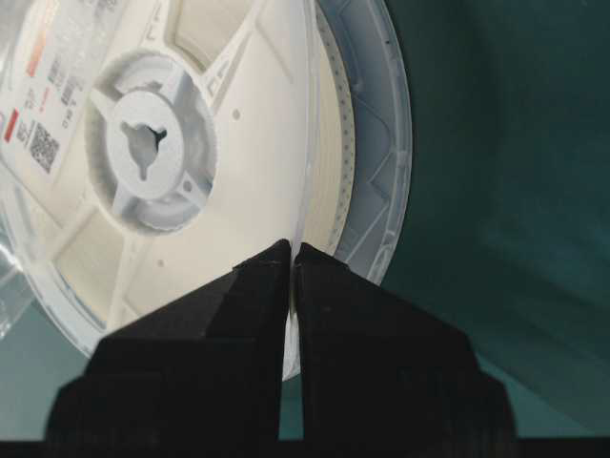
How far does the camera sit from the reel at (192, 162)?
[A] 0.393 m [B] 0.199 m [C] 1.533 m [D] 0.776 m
B
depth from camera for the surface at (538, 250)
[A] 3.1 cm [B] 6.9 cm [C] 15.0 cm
C
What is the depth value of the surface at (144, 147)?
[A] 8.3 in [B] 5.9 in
A
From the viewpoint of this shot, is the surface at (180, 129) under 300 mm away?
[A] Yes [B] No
A
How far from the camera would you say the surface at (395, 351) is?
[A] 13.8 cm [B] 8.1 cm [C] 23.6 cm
B
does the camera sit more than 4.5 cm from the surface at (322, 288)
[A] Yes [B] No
A
